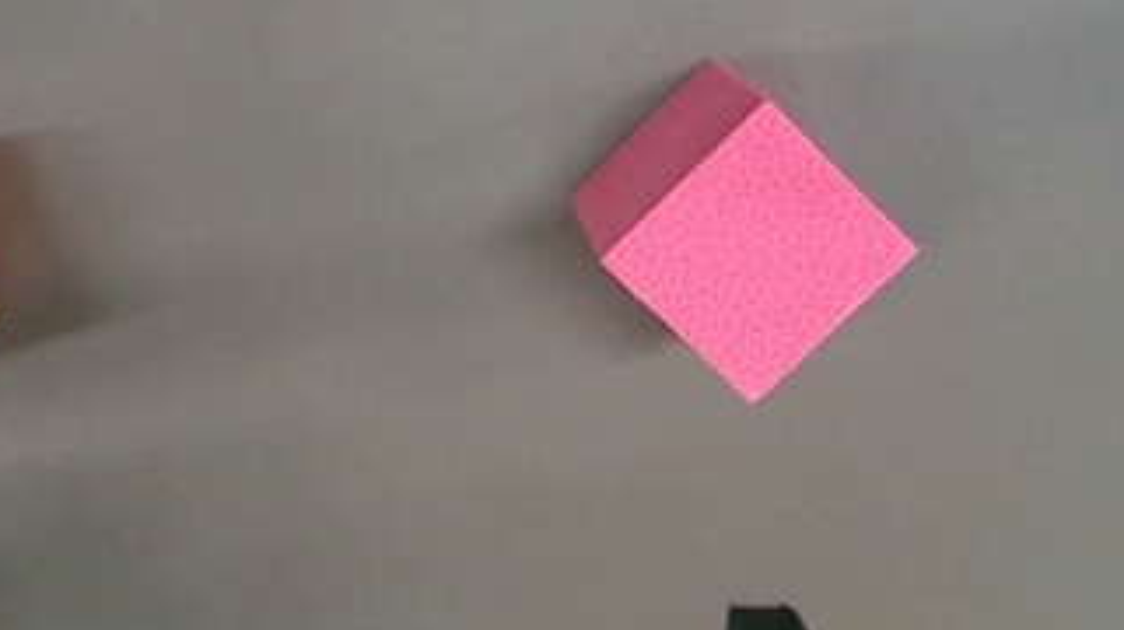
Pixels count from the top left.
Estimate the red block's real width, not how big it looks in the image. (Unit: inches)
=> 3.2
